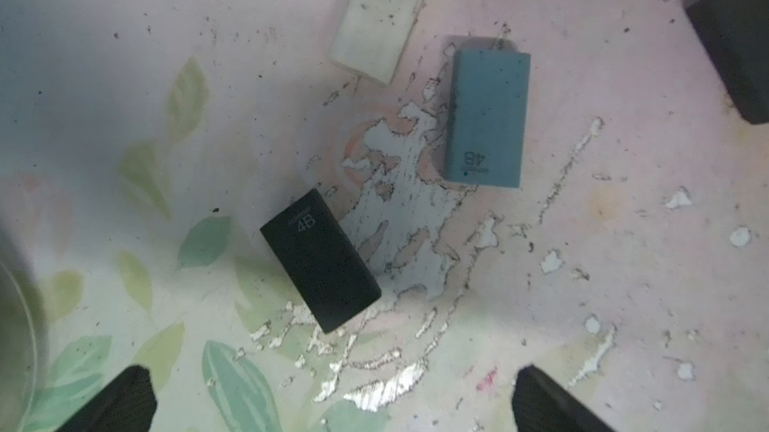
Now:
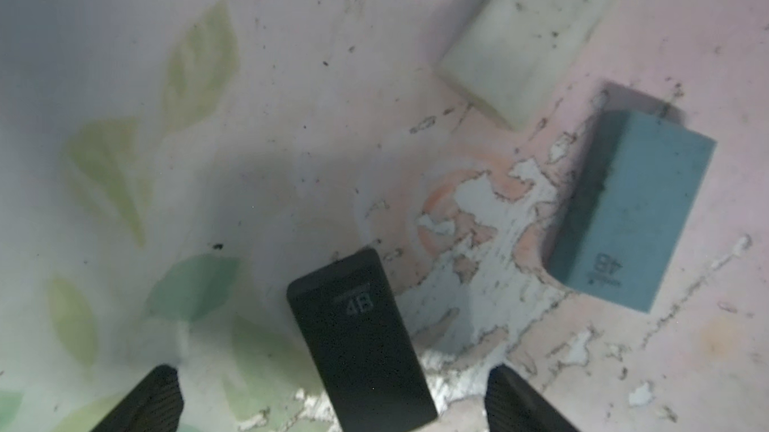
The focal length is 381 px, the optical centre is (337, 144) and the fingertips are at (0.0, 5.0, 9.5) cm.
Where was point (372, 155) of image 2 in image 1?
[302, 126]
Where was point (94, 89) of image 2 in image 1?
[127, 128]
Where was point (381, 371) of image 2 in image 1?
[333, 268]
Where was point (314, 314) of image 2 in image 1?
[278, 236]
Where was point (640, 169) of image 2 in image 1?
[478, 86]
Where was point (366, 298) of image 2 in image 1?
[309, 217]
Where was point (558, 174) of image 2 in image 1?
[434, 108]
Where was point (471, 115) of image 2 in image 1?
[361, 84]
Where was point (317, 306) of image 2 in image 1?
[278, 230]
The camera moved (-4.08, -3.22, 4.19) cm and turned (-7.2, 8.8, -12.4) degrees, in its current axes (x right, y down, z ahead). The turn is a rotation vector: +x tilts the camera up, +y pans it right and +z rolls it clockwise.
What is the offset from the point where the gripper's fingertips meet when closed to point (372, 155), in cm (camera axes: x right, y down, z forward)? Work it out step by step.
Match in image 1: (302, 126)
Lens distortion: small
With the camera's turn undone = (302, 126) rotated by (7.2, -8.8, 12.4) degrees = (251, 63)
Disparity in x = 251 - 372 = -121 px
Pixels from centre = 251 - 337 = -86 px
Depth = (focal length × move right - pixels from centre × move ahead) / disparity = (381 × (-4.08) - (-86) × 4.19) / (-121) = (-1554.48 - (-360.34)) / (-121) = -1194.14 / (-121) = 9.9 cm
Right of the camera = (x - centre x) × depth / focal length = (372 - 337) × 9.9 / 381 = 0.9 cm
Down from the camera = (y - centre y) × depth / focal length = (155 - 144) × 9.9 / 381 = 0.3 cm
Offset = (right, down, depth) - fingertips = (0.9, 0.3, 9.9) - (0.0, 5.0, 9.5) = (0.9, -4.7, 0.4) cm
Between the fingers? no
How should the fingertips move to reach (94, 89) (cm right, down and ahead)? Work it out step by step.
Match in image 1: (127, 128)
Lens distortion: small
With the camera's turn undone = (127, 128) rotated by (7.2, -8.8, 12.4) degrees = (53, 18)
Disparity in y = 18 - 89 = -71 px
Pixels from centre = 18 - 144 = -126 px
Depth = (focal length × move down - pixels from centre × move ahead) / disparity = (381 × (-3.22) - (-126) × 4.19) / (-71) = (-1226.82 - (-527.94)) / (-71) = -698.88 / (-71) = 9.8 cm
Right of the camera = (x - centre x) × depth / focal length = (94 - 337) × 9.8 / 381 = -6.3 cm
Down from the camera = (y - centre y) × depth / focal length = (89 - 144) × 9.8 / 381 = -1.4 cm
Offset = (right, down, depth) - fingertips = (-6.3, -1.4, 9.8) - (0.0, 5.0, 9.5) = (-6.3, -6.4, 0.3) cm
Between the fingers? no
